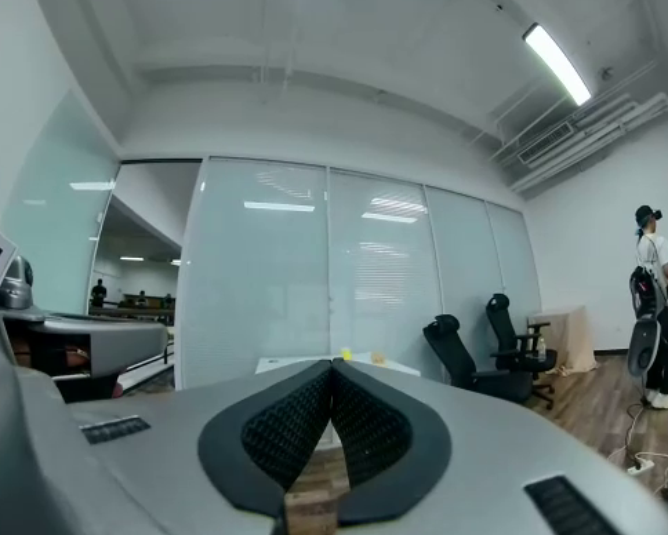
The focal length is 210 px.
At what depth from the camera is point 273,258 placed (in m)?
1.463

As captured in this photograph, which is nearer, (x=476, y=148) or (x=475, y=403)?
(x=475, y=403)

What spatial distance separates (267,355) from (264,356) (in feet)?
0.068

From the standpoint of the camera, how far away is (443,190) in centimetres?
206.6

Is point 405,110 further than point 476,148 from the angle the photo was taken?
No

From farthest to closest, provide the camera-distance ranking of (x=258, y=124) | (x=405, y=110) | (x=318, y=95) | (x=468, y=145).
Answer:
1. (x=468, y=145)
2. (x=405, y=110)
3. (x=318, y=95)
4. (x=258, y=124)

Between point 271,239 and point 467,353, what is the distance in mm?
1810

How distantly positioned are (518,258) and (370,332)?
2.369m

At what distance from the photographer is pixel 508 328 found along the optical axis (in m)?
1.656

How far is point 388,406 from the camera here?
0.071 m

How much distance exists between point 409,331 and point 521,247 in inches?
88.47

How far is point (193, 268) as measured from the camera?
1.290 metres

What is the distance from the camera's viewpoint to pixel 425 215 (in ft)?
6.287

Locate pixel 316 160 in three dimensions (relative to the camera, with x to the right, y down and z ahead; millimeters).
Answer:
(-154, -946, 1696)

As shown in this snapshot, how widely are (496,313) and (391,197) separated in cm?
151.6

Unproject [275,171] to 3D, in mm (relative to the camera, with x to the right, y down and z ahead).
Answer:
(-493, -798, 1595)

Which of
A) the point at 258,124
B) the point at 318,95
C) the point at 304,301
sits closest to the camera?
the point at 304,301

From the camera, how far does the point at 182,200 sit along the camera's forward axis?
208.8cm

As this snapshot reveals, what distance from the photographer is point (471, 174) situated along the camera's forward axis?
230.2 centimetres

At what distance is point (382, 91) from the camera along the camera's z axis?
6.241 ft

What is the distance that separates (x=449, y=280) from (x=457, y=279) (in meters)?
0.118

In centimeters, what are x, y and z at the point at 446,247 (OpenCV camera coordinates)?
(111.4, -18.8, 189.9)

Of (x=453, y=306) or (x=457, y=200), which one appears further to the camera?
(x=457, y=200)
